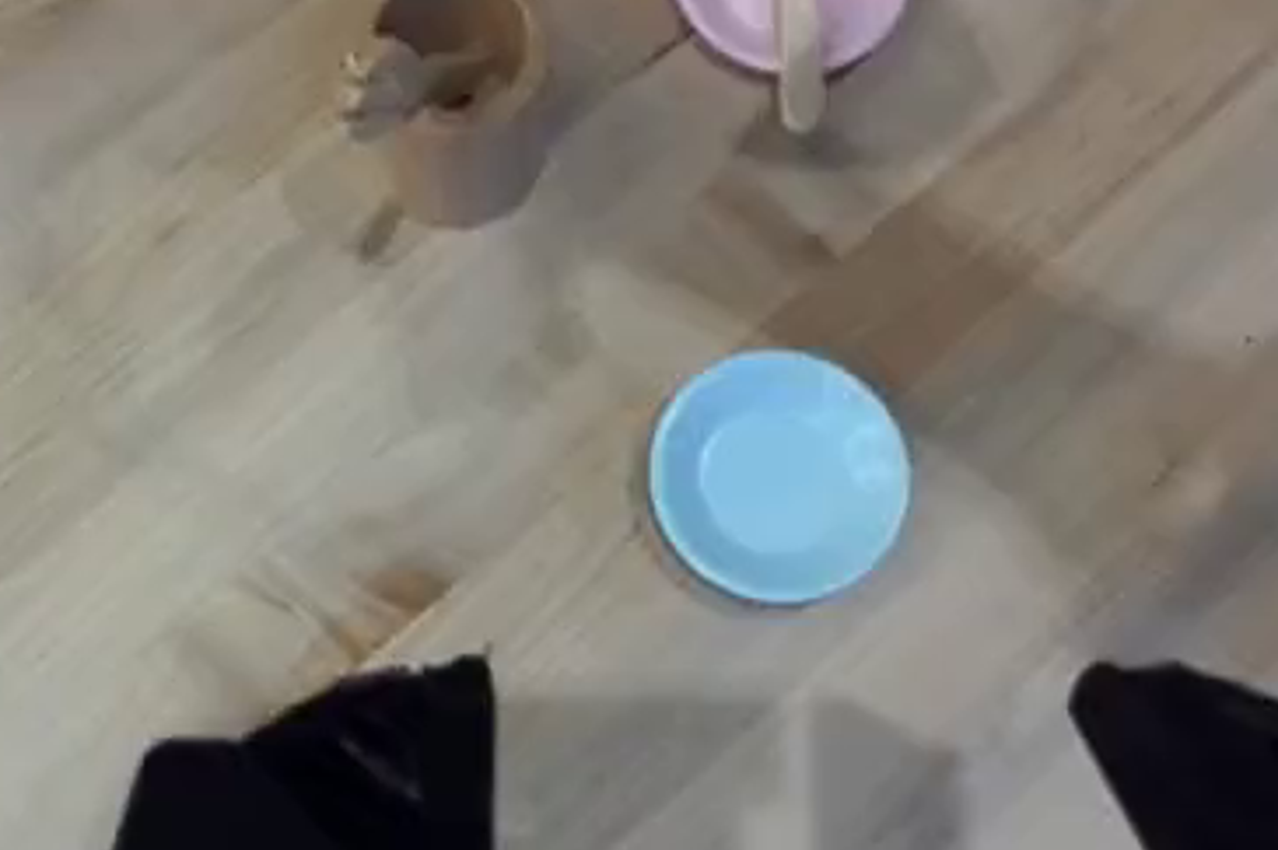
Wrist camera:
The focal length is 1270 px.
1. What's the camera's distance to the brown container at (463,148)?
about 368mm
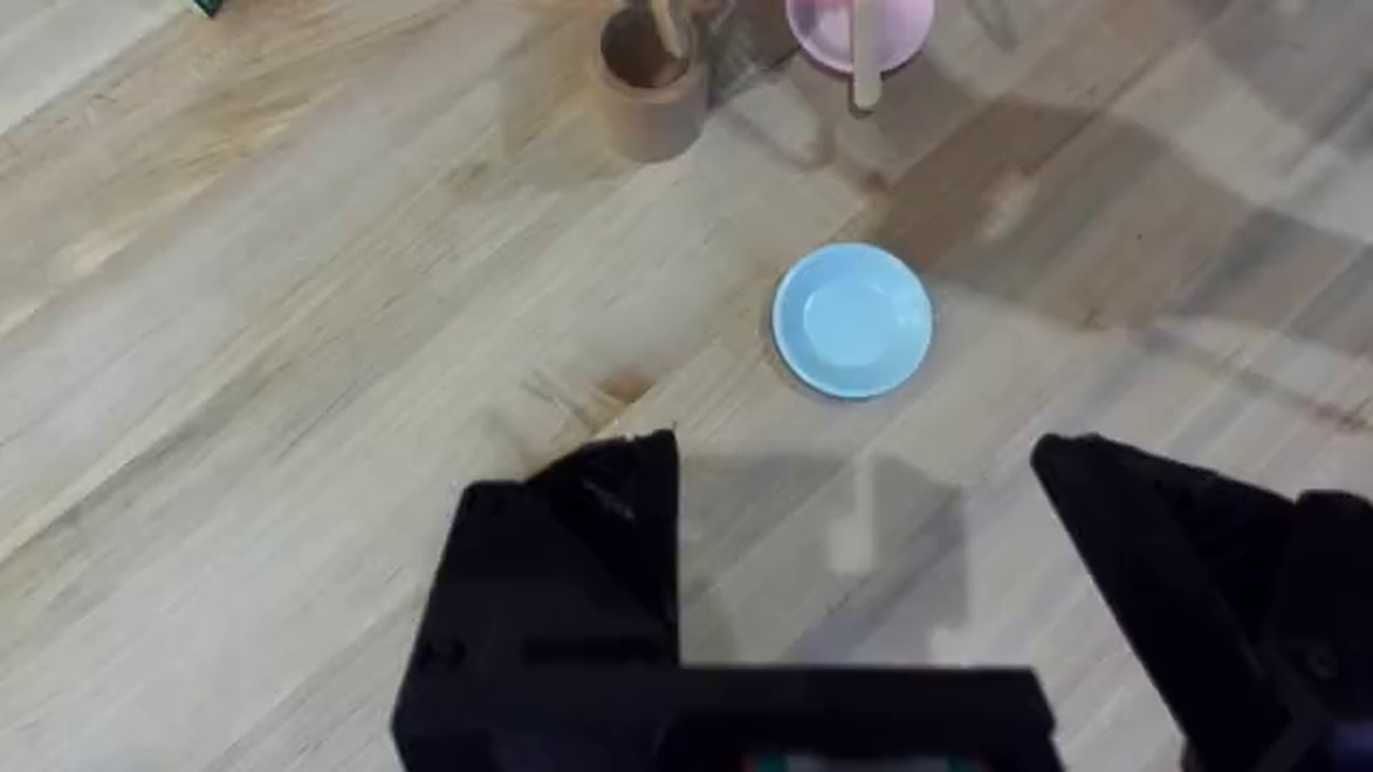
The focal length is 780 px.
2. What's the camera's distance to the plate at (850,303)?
about 397mm
